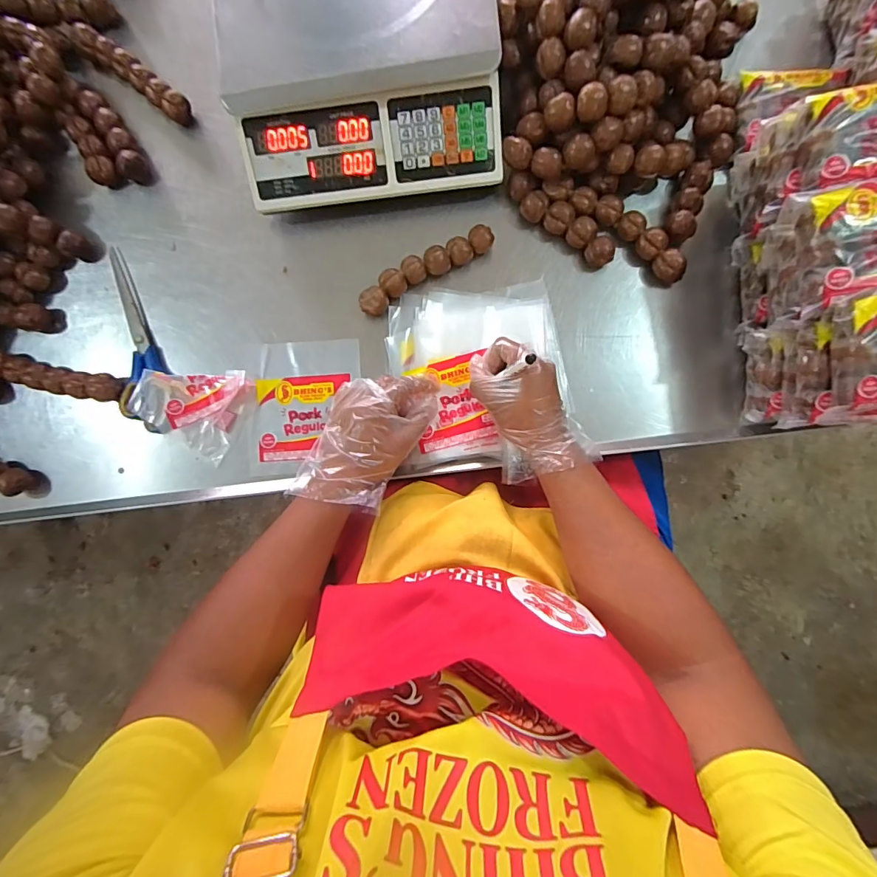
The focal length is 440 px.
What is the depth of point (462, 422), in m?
0.56
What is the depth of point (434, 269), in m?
0.55
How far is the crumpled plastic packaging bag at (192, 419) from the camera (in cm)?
58.6
